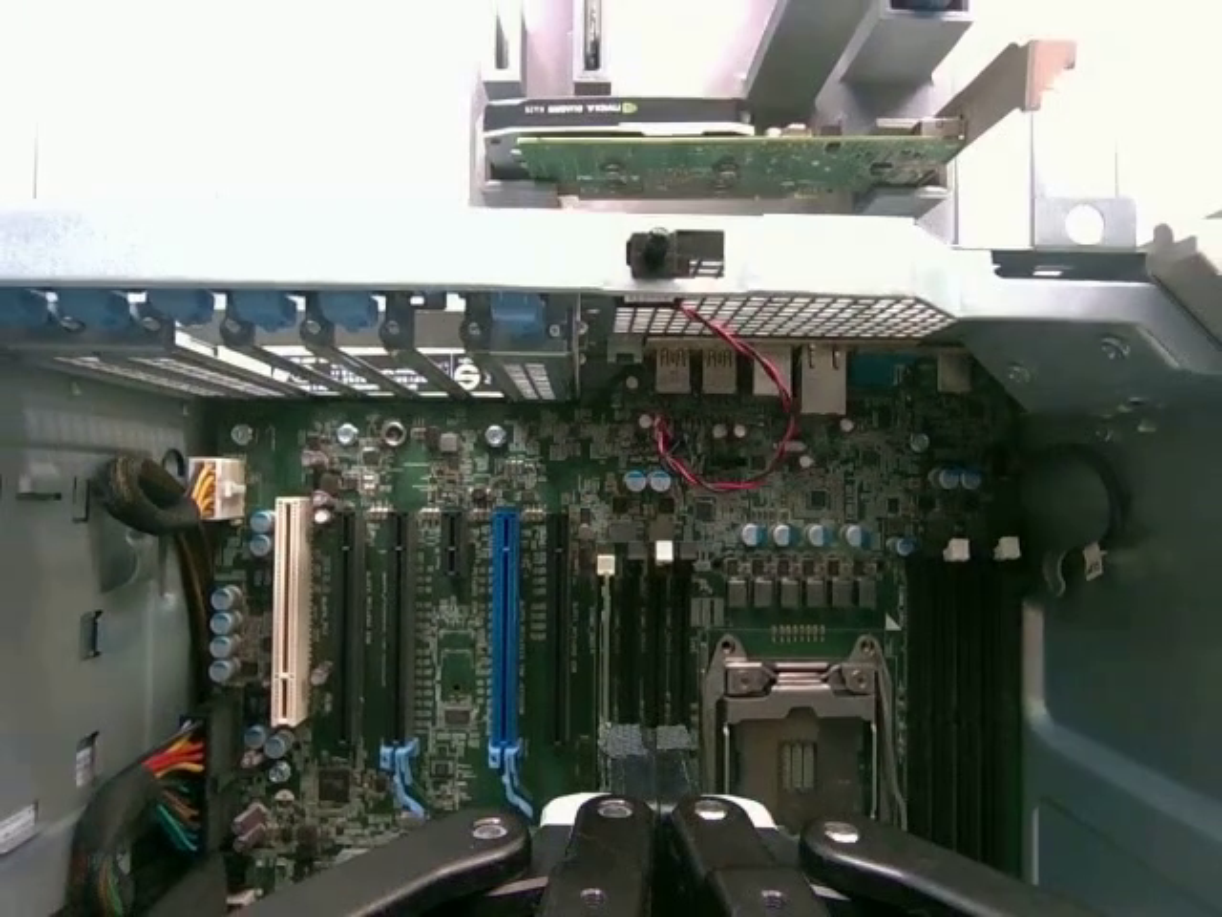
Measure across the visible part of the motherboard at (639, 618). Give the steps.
Real size ≈ 27.1 cm
Edge pixels: (214, 649), (906, 600)
Size in the image = √((906 - 214)² + (649 - 600)²) = 694 px
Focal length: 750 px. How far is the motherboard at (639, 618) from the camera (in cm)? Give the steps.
Depth = focal length · real size / size in the image = 750 · 27.1 / 694 = 29.3 cm
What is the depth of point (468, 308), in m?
0.192
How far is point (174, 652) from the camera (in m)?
0.280
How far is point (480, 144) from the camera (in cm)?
25.5
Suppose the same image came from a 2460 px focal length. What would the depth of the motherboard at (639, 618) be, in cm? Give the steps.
Depth = focal length · real size / size in the image = 2460 · 27.1 / 694 = 96.1 cm
